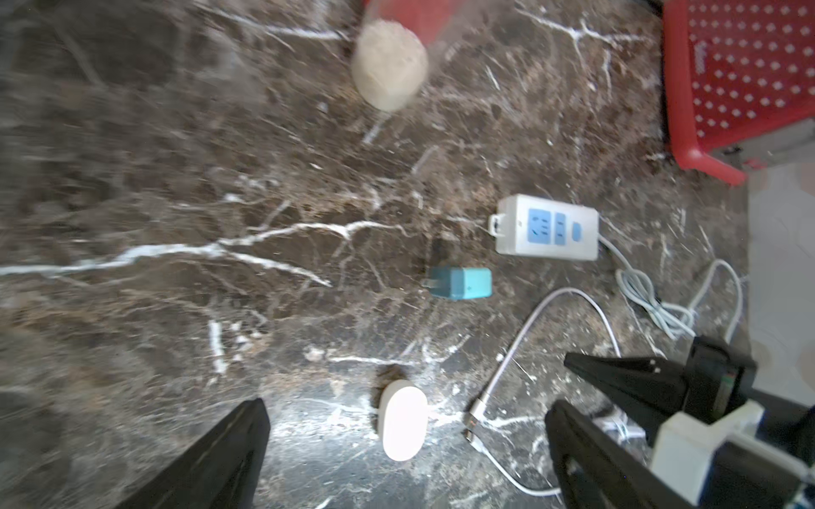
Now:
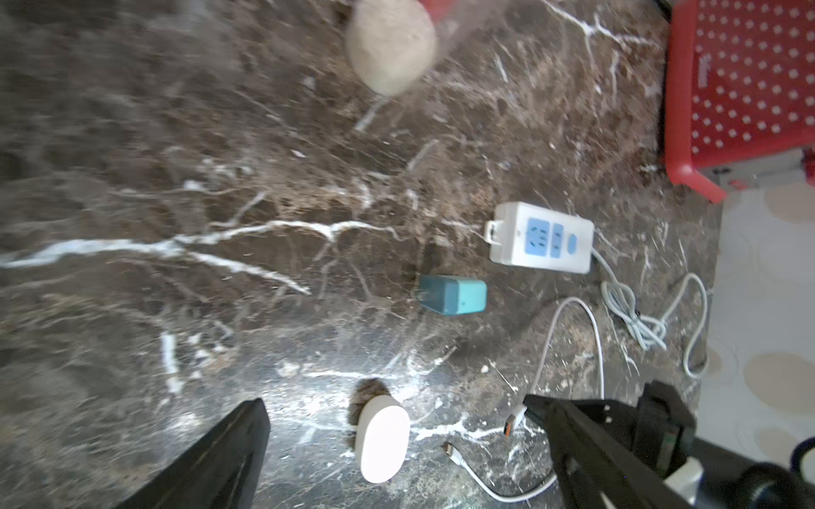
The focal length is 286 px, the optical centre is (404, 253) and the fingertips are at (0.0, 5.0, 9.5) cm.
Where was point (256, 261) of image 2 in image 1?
[284, 259]
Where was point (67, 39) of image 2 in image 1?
[140, 93]
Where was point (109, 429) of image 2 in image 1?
[170, 403]
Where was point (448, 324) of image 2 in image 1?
[459, 314]
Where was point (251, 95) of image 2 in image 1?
[275, 121]
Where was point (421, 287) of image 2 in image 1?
[430, 277]
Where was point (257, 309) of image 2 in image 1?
[286, 300]
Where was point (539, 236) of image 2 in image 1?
[541, 225]
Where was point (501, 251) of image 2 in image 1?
[505, 242]
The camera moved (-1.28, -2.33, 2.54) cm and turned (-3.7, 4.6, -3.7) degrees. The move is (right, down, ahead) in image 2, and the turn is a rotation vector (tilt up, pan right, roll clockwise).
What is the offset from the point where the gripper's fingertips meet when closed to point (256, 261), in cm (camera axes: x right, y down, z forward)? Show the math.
Match in image 1: (284, 259)
Lens distortion: small
Without the rotation = (284, 259) rotated by (3.7, -4.6, 3.7) degrees = (256, 232)
Parallax in y = 232 - 261 = -29 px
Pixels from centre = 232 - 253 = -21 px
Depth = (focal length · move down - pixels from centre · move ahead) / parallax = (286 · (-2.33) - (-21) · 2.54) / (-29) = (-666.38 - (-53.34)) / (-29) = -613.04 / (-29) = 21.1 cm
Right of the camera = (x - centre x) · depth / focal length = (256 - 404) · 21.1 / 286 = -10.9 cm
Down from the camera = (y - centre y) · depth / focal length = (261 - 253) · 21.1 / 286 = 0.6 cm
From the fingertips = (right, down, depth) - fingertips = (-10.9, 0.6, 21.1) - (0.0, 5.0, 9.5) = (-10.9, -4.4, 11.6) cm
Would closing now pinch that exact spot? no
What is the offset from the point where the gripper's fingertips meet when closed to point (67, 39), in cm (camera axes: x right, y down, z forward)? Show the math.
Match in image 1: (140, 93)
Lens distortion: small
Without the rotation = (140, 93) rotated by (3.7, -4.6, 3.7) degrees = (94, 33)
Parallax in x = 94 - 67 = 27 px
Pixels from centre = 94 - 404 = -310 px
Depth = (focal length · move right - pixels from centre · move ahead) / parallax = (286 · (-1.28) - (-310) · 2.54) / 27 = (-366.08 - (-787.4)) / 27 = 421.32 / 27 = 15.6 cm
Right of the camera ≈ -18.4 cm
Down from the camera ≈ -11.0 cm
From the fingertips = (right, down, depth) - fingertips = (-18.4, -11.0, 15.6) - (0.0, 5.0, 9.5) = (-18.4, -16.0, 6.1) cm
Would closing now pinch that exact spot? no
